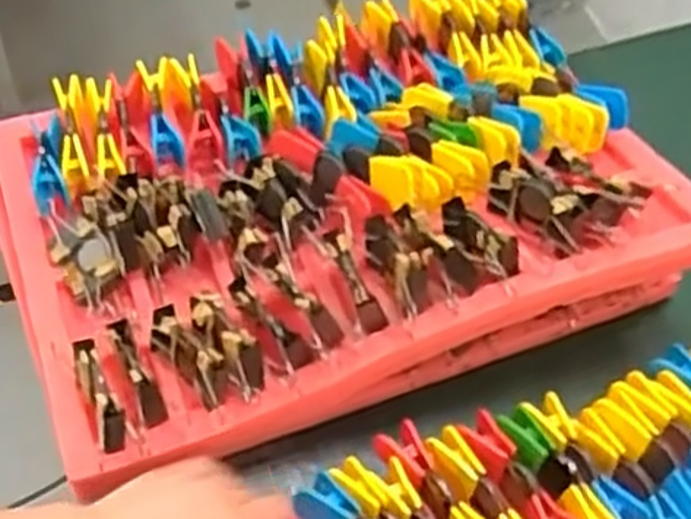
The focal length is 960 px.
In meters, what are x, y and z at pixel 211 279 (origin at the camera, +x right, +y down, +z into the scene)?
(-0.102, 0.015, 0.719)

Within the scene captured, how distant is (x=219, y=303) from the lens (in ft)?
2.207

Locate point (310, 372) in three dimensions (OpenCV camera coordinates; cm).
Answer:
(-2.5, 7.7, 65.7)

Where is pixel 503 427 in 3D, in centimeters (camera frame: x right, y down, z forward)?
(10.7, 11.6, 67.1)

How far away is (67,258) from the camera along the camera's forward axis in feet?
2.354

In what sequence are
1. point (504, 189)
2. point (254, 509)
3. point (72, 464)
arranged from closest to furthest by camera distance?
point (254, 509) → point (72, 464) → point (504, 189)

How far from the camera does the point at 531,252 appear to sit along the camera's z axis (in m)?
0.694

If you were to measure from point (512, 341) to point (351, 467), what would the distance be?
175 millimetres

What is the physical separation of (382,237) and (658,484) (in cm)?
24.8

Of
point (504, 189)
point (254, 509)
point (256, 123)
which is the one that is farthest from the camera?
point (256, 123)

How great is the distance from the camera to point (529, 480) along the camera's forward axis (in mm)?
653

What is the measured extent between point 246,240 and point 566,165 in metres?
0.244

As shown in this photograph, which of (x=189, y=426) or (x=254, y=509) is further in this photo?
(x=189, y=426)

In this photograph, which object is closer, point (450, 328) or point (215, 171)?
point (450, 328)

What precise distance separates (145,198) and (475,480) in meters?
0.316

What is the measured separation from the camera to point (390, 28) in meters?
0.849

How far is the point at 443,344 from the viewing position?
66.7cm

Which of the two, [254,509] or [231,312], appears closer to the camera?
[254,509]

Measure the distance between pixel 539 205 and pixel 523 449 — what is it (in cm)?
17.3

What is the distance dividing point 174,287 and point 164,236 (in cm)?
4.2

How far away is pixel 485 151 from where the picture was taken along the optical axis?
0.738 m

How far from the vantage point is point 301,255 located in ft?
2.384

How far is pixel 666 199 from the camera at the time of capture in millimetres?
714
